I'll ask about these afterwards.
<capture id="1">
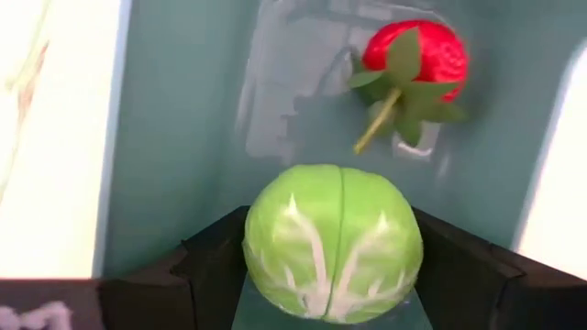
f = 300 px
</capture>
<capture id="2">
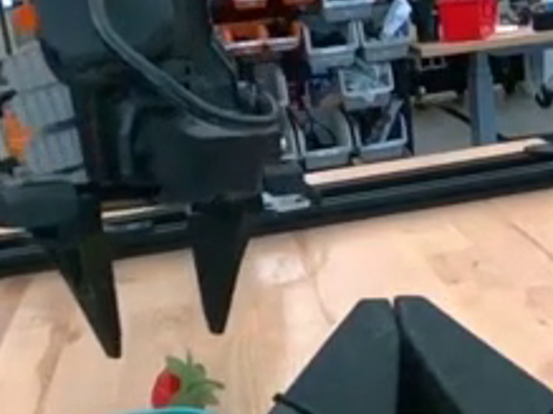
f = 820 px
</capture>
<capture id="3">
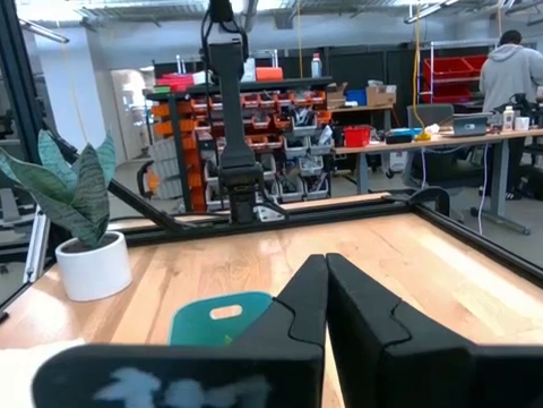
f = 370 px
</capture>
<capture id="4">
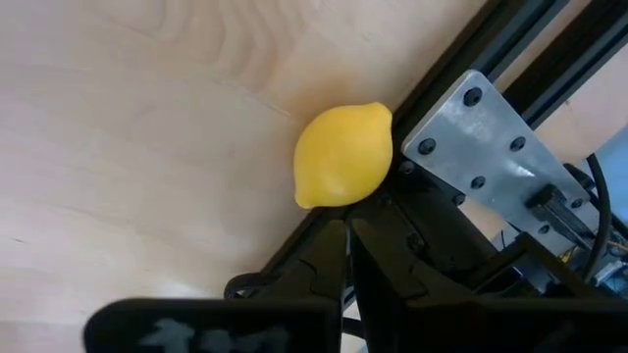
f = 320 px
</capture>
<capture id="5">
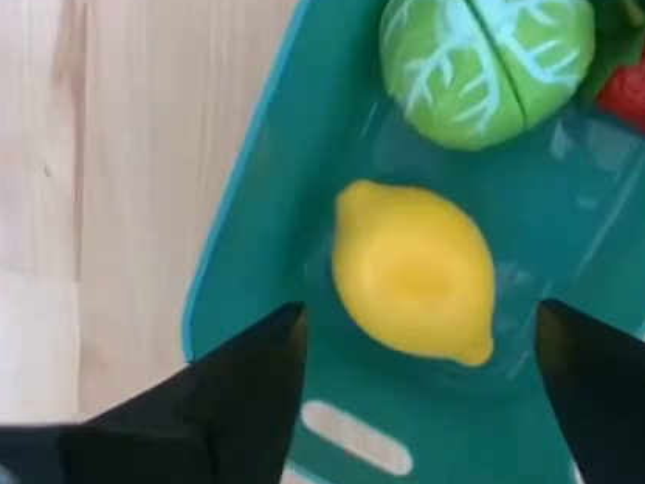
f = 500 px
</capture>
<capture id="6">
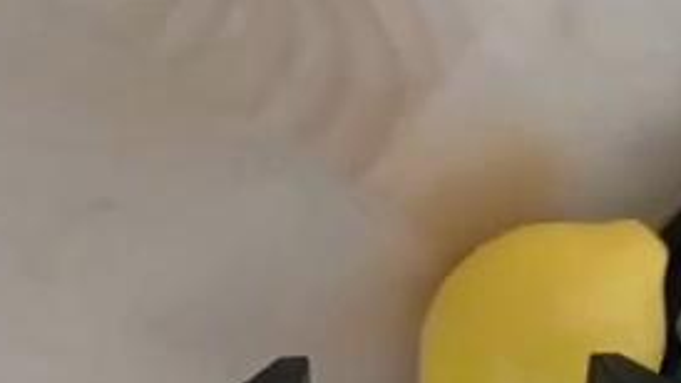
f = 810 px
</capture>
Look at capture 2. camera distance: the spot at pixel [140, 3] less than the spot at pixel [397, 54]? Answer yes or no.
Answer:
yes
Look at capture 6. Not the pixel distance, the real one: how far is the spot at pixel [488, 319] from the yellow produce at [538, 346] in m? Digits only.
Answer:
0.010
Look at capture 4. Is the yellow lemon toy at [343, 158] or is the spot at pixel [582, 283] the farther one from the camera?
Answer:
yellow lemon toy at [343, 158]
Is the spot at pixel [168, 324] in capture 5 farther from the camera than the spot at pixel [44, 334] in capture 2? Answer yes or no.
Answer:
no
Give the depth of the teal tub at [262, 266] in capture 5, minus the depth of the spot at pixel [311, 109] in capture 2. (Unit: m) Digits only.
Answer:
-2.372
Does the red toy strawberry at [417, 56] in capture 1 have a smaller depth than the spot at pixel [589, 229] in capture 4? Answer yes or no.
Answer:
yes
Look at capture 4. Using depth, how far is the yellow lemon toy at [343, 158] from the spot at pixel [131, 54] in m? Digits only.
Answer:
0.096
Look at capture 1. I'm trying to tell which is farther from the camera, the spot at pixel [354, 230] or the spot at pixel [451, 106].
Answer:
spot at pixel [451, 106]
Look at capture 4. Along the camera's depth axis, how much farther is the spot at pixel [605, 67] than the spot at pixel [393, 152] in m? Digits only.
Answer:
0.032
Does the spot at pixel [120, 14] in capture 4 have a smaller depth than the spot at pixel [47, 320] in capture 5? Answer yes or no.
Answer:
yes
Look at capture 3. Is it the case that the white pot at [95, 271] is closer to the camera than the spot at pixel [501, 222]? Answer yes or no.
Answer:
yes
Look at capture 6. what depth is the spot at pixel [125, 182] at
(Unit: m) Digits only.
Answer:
0.146
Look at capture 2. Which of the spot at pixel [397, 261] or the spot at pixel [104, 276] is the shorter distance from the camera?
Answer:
spot at pixel [104, 276]
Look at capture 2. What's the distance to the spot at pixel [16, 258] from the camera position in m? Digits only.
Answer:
0.776
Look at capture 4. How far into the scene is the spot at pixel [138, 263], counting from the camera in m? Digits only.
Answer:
0.185
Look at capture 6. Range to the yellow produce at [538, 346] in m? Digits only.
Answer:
0.145
